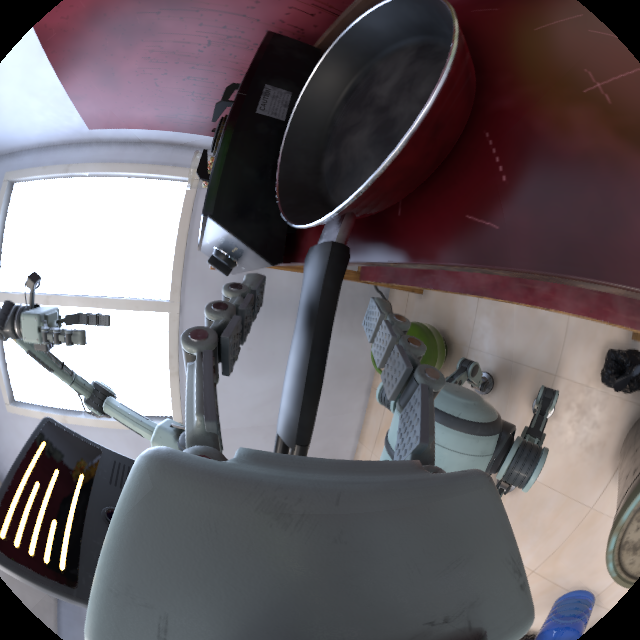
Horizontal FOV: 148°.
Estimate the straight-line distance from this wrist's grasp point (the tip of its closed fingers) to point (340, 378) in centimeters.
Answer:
119.9

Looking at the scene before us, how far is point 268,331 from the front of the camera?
3.467ft

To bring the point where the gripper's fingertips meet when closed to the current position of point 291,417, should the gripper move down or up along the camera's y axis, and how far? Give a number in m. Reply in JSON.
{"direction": "down", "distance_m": 0.059}

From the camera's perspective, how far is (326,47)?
0.242 meters

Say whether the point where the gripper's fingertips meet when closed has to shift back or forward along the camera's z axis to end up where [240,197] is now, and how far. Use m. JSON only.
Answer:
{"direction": "forward", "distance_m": 0.094}

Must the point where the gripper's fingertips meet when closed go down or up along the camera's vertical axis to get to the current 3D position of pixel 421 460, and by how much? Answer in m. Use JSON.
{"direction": "down", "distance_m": 0.051}

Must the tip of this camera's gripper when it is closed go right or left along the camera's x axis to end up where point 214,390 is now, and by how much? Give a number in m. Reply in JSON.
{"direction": "left", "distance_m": 0.031}

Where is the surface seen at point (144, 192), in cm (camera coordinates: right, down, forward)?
(-70.6, -51.3, 72.7)

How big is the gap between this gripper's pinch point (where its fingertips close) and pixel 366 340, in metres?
1.218

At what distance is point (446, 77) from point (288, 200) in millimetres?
185

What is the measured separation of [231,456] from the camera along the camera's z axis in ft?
3.527

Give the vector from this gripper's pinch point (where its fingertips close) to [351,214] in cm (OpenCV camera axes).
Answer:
(2.1, -5.7, -1.5)

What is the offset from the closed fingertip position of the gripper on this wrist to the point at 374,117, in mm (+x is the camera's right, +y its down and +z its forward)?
(50, -173, 13)

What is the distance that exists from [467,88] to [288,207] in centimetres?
17.8

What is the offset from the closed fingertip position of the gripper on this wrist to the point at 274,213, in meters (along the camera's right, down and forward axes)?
(-0.051, -0.119, 0.116)

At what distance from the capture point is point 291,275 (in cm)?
105.8

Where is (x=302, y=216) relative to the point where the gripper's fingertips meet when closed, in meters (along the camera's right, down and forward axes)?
(-0.013, -0.083, 0.048)

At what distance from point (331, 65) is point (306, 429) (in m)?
0.344

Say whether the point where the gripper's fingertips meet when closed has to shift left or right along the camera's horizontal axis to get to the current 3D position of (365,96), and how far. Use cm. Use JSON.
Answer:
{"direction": "right", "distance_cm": 4.7}

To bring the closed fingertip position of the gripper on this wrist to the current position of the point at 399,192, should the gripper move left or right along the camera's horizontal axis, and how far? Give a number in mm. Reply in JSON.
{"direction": "right", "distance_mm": 48}
